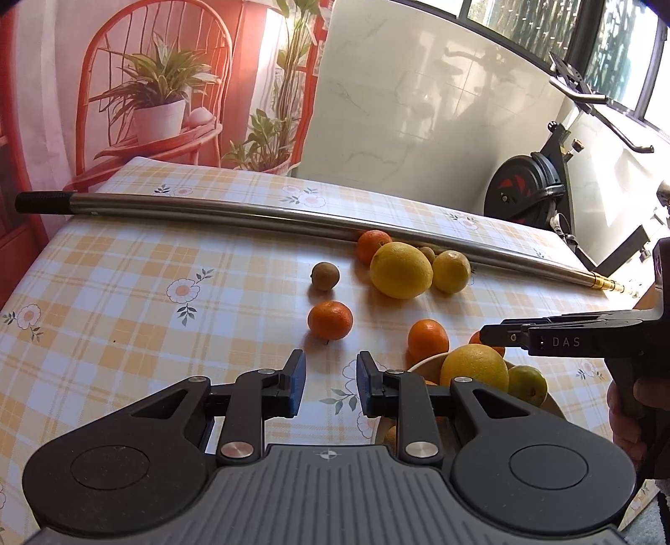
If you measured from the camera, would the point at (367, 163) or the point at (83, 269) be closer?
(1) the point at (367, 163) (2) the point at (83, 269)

2

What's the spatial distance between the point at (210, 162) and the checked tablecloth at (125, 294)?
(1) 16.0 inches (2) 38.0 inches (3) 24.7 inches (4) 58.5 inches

3

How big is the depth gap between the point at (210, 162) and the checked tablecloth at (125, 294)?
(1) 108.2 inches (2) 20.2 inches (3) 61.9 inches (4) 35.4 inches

2

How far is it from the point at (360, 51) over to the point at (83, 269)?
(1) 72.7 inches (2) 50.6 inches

2

